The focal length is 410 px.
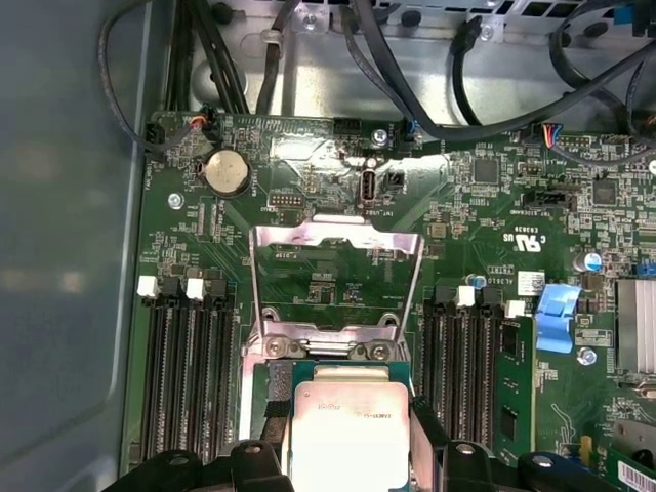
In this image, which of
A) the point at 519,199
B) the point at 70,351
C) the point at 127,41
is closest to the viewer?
the point at 70,351

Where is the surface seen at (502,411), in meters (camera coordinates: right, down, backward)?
(0.076, 0.069, -0.173)

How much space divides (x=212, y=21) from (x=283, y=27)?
0.036 metres

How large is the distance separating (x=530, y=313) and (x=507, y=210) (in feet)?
0.162

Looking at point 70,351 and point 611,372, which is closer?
point 70,351

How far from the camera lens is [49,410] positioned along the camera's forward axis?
0.135 m

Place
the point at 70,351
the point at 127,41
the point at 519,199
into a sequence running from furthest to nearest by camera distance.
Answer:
the point at 519,199 > the point at 127,41 > the point at 70,351

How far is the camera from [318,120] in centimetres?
19.5

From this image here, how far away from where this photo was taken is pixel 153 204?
19.0cm

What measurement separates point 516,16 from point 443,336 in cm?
16.7

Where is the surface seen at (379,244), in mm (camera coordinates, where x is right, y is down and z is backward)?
(25, -3, -190)

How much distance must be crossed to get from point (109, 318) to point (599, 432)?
0.224m

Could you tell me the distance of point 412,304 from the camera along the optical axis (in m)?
0.189

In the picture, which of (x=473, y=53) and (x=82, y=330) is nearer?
(x=82, y=330)

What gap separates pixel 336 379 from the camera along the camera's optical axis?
15.2 centimetres

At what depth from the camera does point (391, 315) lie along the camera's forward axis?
0.613ft

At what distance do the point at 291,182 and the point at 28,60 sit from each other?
0.106 metres

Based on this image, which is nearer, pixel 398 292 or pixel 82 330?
pixel 82 330

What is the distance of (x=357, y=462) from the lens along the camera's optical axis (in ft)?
0.476

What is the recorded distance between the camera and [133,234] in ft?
0.612

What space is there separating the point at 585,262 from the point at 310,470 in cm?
14.9

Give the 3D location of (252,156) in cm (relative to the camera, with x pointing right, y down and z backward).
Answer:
(-3.5, -4.5, -19.3)

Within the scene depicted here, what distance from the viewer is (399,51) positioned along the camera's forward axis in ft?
0.702
